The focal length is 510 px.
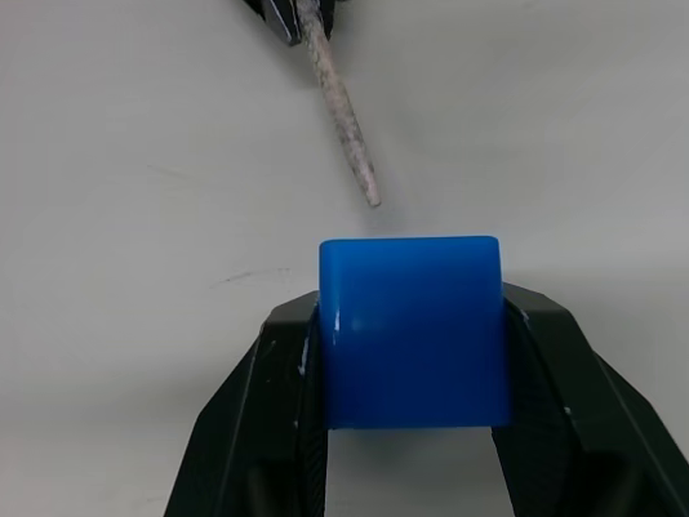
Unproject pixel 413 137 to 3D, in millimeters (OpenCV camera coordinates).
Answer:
(15, -27, 113)

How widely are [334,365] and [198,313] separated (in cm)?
4.0

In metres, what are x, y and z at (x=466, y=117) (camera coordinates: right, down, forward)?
(0.028, -0.032, 0.115)

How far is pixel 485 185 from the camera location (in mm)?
111

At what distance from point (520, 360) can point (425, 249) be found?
0.02 m

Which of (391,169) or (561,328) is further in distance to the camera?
(391,169)

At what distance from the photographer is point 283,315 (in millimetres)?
82

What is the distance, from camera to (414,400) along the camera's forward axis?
74 mm

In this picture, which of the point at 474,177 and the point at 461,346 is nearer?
the point at 461,346

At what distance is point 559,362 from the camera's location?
2.60 inches

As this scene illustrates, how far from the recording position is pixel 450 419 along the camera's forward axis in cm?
7.4

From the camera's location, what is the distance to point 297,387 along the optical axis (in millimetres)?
66

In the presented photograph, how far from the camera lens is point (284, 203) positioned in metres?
0.11

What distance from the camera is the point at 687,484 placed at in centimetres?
5.7

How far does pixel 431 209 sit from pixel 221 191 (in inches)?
1.80

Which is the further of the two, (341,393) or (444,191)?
(444,191)

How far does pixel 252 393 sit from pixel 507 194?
73 mm

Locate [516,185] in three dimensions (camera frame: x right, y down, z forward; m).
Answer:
(0.038, -0.016, 0.111)

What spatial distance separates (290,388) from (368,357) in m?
0.01

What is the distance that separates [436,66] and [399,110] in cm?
1.5

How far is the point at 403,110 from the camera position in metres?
0.12
